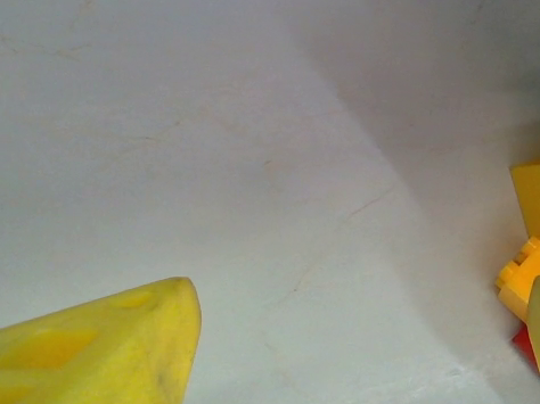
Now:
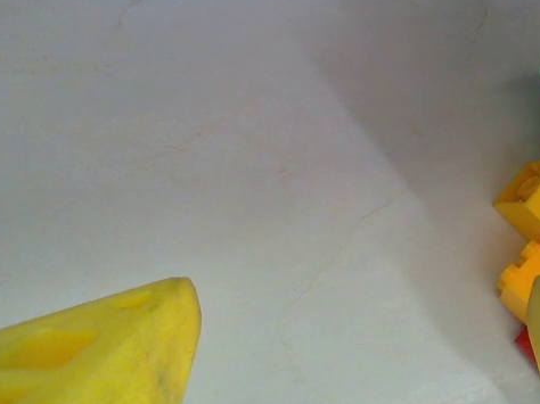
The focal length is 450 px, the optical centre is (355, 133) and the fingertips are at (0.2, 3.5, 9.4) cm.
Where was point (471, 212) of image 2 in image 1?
[468, 207]
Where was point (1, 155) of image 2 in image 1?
out of view
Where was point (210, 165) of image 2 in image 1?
[189, 158]
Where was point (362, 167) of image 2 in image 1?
[353, 159]
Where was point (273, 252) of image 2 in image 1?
[258, 249]
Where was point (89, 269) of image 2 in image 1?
[62, 271]
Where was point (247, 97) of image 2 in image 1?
[229, 84]
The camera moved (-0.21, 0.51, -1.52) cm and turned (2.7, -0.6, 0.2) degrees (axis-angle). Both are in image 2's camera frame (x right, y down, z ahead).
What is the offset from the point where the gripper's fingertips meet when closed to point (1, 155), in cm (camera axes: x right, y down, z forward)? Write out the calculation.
Same point in image 1: out of view, so can't triangulate
Depth by eye ≈ 19.1 cm
Right of the camera ≈ -15.3 cm
Down from the camera ≈ 0.9 cm
Offset = (right, down, depth) - fingertips = (-15.3, 0.9, 19.1) - (0.2, 3.5, 9.4) = (-15.5, -2.6, 9.7) cm
Would closing now pinch that exact spot? no
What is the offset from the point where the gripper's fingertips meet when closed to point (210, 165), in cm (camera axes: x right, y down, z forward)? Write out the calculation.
Same point in image 1: (189, 158)
Lens distortion: small
With the camera's turn undone = (189, 158) rotated by (-2.7, 0.6, -0.2) degrees = (194, 180)
Parallax in x = 194 - 210 = -16 px
Pixels from centre = 194 - 355 = -161 px
Depth = (focal length · move right - pixels from centre · move ahead) / parallax = (450 · (-0.21) - (-161) · (-1.52)) / (-16) = (-94.5 - 244.72) / (-16) = -339.22 / (-16) = 21.2 cm
Right of the camera = (x - centre x) · depth / focal length = (210 - 355) · 21.2 / 450 = -6.8 cm
Down from the camera = (y - centre y) · depth / focal length = (165 - 133) · 21.2 / 450 = 1.5 cm
Offset = (right, down, depth) - fingertips = (-6.8, 1.5, 21.2) - (0.2, 3.5, 9.4) = (-7.0, -2.0, 11.8) cm
Would closing now pinch that exact spot? no
